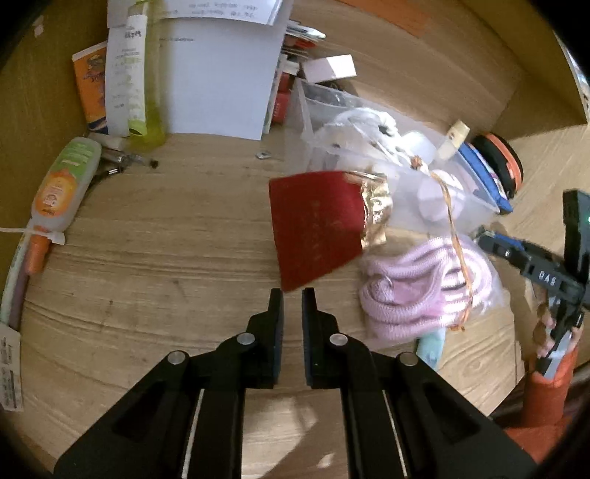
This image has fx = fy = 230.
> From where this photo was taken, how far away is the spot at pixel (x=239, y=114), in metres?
0.227 metres from the camera.
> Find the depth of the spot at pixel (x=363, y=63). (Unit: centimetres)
It's roughly 28.2 centimetres from the lens.
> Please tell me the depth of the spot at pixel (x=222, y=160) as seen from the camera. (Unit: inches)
The depth is 8.7 inches.
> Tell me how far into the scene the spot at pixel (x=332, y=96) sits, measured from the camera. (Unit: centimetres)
I'd say 24.2 centimetres.
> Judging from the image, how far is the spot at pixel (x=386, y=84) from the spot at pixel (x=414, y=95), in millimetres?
Just about 66 millimetres.
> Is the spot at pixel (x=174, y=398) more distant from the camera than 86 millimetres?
No
